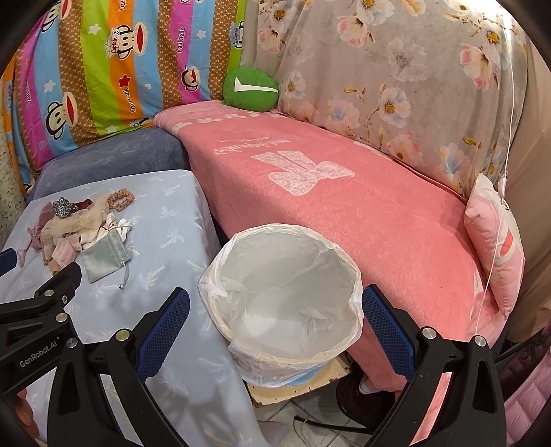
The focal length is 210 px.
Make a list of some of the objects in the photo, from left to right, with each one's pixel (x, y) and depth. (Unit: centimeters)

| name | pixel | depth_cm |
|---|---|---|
| gray drawstring pouch | [109, 254] | 28.7 |
| brown hair scrunchie | [120, 199] | 41.9 |
| green round pillow | [249, 89] | 106.3 |
| white lined trash bin | [286, 299] | 50.6 |
| pink blanket | [406, 236] | 41.5 |

